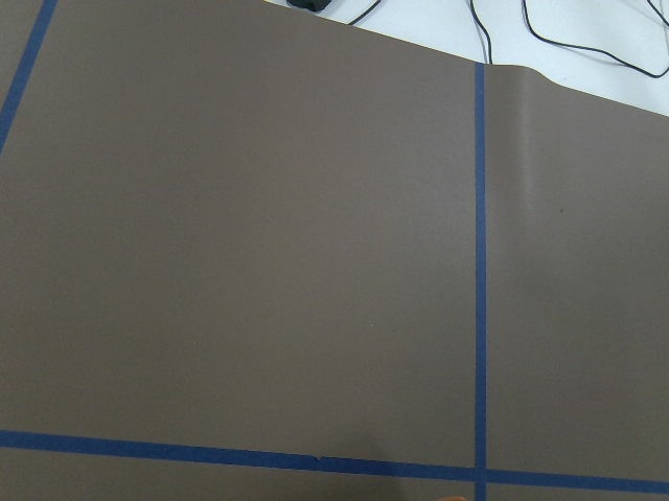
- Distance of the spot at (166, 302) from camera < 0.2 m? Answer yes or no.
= No.
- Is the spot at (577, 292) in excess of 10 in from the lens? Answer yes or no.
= Yes.
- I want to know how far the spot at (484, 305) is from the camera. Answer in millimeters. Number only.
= 428
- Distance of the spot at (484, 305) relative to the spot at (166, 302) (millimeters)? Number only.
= 265
